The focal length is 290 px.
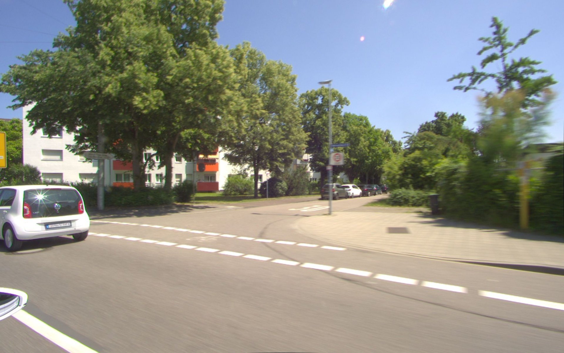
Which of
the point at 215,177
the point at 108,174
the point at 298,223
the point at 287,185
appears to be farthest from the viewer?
the point at 215,177

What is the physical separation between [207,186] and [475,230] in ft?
118

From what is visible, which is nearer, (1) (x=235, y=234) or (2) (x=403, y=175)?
(1) (x=235, y=234)

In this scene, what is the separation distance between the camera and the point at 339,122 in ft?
124

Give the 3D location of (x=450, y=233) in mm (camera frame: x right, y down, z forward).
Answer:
(4897, 1450, 8397)

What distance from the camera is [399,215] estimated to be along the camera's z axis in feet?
45.0

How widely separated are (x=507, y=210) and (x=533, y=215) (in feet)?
2.05

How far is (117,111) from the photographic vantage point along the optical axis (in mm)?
13801

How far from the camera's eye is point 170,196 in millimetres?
18154

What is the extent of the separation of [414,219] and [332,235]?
15.6 feet

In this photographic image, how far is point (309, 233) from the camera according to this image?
9175 mm

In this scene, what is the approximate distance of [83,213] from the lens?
283 inches

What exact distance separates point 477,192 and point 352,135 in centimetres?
2924

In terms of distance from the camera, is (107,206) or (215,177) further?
(215,177)

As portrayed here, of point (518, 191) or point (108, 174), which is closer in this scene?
point (518, 191)

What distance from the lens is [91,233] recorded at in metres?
7.58

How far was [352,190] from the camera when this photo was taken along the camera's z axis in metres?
31.6

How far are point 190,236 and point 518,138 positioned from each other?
10437mm

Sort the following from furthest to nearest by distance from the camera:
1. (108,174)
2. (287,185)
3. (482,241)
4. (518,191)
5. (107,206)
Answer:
1. (108,174)
2. (287,185)
3. (107,206)
4. (518,191)
5. (482,241)

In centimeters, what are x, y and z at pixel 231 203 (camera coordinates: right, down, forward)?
(-374, 155, 2133)

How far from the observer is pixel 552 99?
8712 millimetres

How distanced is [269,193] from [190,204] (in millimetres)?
12070

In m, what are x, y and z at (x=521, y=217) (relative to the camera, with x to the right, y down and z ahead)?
(7.14, 1.01, 8.59)
